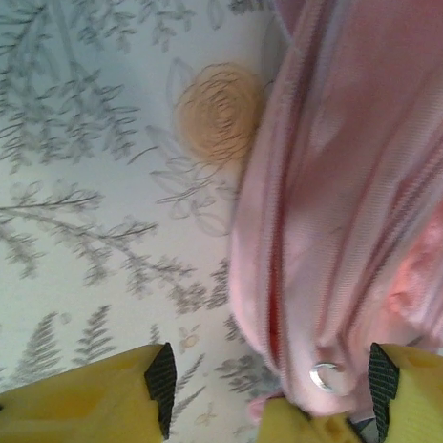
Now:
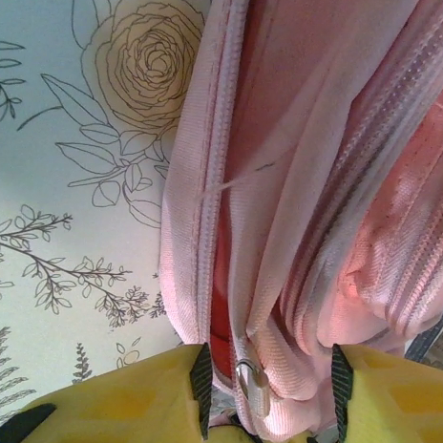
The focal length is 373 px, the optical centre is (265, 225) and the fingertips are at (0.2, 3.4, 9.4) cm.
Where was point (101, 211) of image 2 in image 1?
[177, 222]
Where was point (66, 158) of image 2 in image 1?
[156, 183]
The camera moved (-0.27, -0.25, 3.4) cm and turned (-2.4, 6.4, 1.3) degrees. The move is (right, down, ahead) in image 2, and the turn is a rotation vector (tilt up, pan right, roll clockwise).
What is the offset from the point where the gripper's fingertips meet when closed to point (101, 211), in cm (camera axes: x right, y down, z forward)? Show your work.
In image 1: (177, 222)
Lens distortion: small
Corrected for the turn = (177, 222) rotated by (2.4, -6.4, -1.3) degrees = (131, 209)
Shift in x = 131 - 101 = 30 px
Pixels from centre = 131 - 265 = -134 px
Depth = (focal length * move right - pixels from centre * move ahead) / shift = (373 * (-0.27) - (-134) * 3.4) / 30 = (-100.71 - (-455.6)) / 30 = 354.89 / 30 = 11.8 cm
Right of the camera = (x - centre x) * depth / focal length = (101 - 265) * 11.8 / 373 = -5.2 cm
Down from the camera = (y - centre y) * depth / focal length = (211 - 225) * 11.8 / 373 = -0.4 cm
From the fingertips = (right, down, depth) - fingertips = (-5.2, -0.4, 11.8) - (0.2, 3.4, 9.4) = (-5.4, -3.8, 2.4) cm
Between the fingers? no
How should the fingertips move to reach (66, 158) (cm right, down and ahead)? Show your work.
In image 1: (156, 183)
Lens distortion: small
Corrected for the turn = (156, 183) rotated by (2.4, -6.4, -1.3) degrees = (107, 168)
Shift in x = 107 - 66 = 41 px
Pixels from centre = 107 - 265 = -158 px
Depth = (focal length * move right - pixels from centre * move ahead) / shift = (373 * (-0.27) - (-158) * 3.4) / 41 = (-100.71 - (-537.2)) / 41 = 436.49 / 41 = 10.6 cm
Right of the camera = (x - centre x) * depth / focal length = (66 - 265) * 10.6 / 373 = -5.7 cm
Down from the camera = (y - centre y) * depth / focal length = (158 - 225) * 10.6 / 373 = -1.9 cm
From the fingertips = (right, down, depth) - fingertips = (-5.7, -1.9, 10.6) - (0.2, 3.4, 9.4) = (-5.9, -5.3, 1.2) cm
Between the fingers? no
